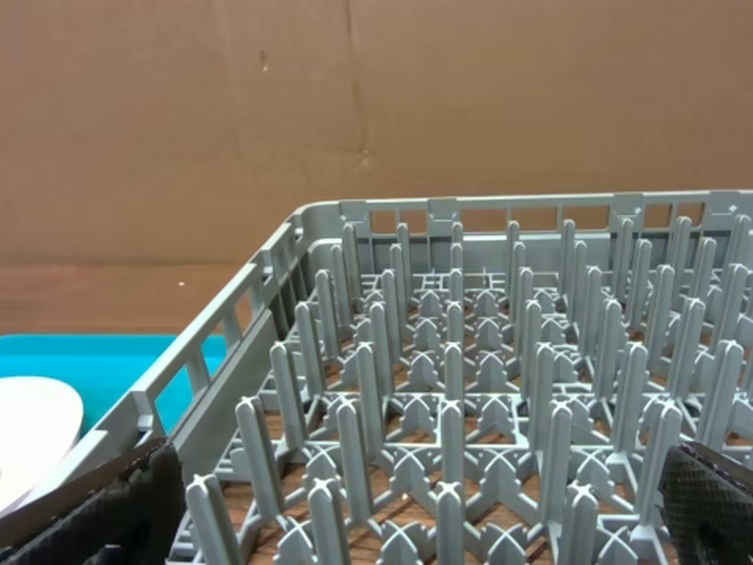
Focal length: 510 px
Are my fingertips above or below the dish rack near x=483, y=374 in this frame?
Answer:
below
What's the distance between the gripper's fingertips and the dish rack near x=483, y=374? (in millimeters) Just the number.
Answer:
300
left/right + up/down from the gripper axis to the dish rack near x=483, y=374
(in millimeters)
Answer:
right by 45, down by 156
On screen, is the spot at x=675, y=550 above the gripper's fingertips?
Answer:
no
